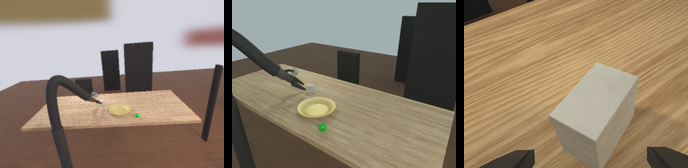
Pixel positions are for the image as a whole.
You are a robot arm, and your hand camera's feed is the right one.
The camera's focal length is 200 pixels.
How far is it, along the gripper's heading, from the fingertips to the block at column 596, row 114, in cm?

Close to 0.8 cm.

